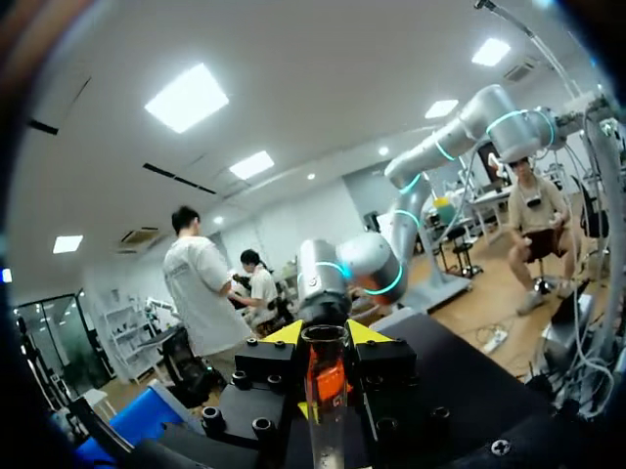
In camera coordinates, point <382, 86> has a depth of two hundred five centimetres.
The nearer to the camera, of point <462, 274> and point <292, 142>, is point <462, 274>.
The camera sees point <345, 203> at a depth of five hundred twenty-nine centimetres.
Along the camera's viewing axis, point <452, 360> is thirty-seven centimetres out.
